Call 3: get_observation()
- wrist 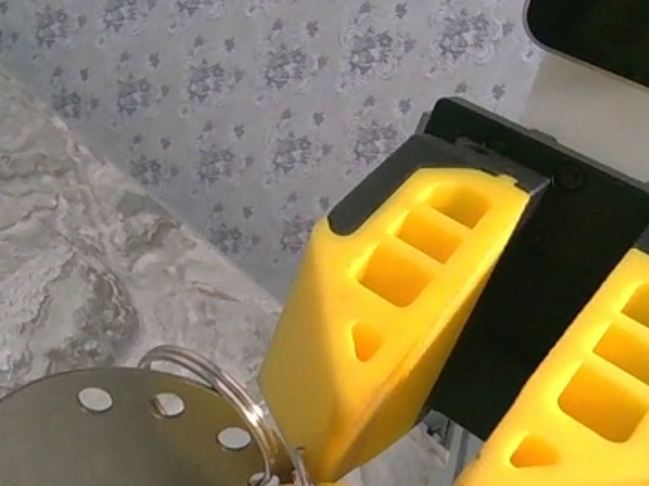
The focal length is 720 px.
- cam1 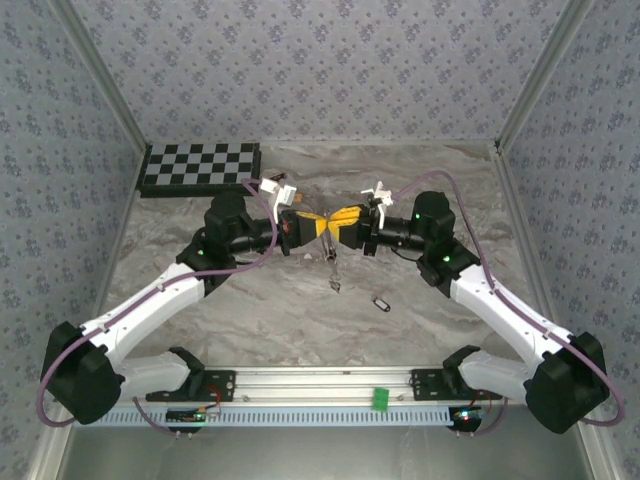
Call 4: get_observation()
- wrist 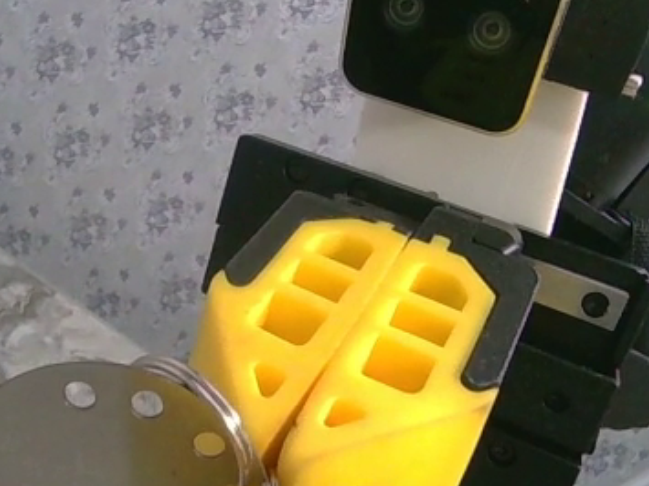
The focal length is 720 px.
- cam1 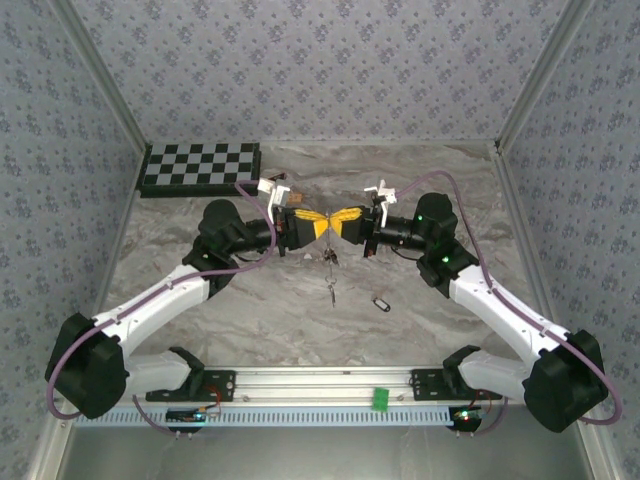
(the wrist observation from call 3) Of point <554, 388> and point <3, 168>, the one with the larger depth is point <3, 168>.
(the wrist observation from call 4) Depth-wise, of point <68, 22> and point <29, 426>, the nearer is point <29, 426>.
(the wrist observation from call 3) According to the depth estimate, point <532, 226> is one hundred fifty-four millimetres from the camera.
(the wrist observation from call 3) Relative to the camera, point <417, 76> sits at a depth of six hundred eighty-one millimetres.
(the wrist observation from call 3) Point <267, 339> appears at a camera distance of six hundred fifty millimetres.
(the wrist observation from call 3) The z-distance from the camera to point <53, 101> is seven hundred ninety-four millimetres.
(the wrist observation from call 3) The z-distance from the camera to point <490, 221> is one hundred twenty-eight millimetres.
